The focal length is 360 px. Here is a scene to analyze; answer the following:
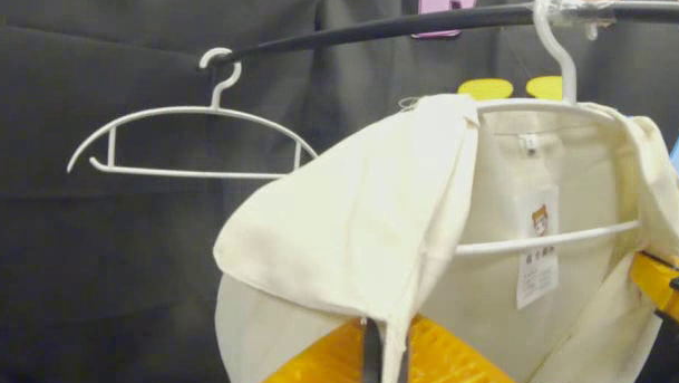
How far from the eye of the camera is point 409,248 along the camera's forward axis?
135 mm

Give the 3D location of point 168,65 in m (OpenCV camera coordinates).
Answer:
(-0.483, -0.368, 0.845)

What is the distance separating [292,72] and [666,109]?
112.6cm

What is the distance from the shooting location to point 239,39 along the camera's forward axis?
99.0 cm

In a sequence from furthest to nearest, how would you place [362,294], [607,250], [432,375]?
[607,250] > [362,294] > [432,375]

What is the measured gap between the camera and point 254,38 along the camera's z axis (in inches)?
40.37

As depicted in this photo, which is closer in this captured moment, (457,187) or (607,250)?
(457,187)

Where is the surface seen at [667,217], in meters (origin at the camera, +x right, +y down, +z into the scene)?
(0.218, 0.033, 0.166)

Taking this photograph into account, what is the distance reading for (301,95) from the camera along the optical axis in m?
1.17

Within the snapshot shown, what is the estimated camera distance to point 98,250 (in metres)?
0.76

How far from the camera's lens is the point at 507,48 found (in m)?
0.84

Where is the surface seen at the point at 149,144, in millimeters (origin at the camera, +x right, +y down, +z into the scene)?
(-504, -119, 842)

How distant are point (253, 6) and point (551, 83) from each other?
95.6cm

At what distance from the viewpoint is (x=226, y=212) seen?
102.0 centimetres

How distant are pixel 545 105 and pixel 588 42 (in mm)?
782

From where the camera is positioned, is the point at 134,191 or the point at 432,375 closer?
the point at 432,375

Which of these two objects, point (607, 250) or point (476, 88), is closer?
point (607, 250)

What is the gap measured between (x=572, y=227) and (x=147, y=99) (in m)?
0.95

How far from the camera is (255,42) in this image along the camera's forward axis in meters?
1.03

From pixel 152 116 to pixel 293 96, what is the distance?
49.0cm

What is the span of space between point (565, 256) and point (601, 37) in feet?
2.71

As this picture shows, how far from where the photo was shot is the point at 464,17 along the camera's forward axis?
250 mm

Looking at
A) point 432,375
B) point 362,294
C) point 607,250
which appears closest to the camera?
point 432,375
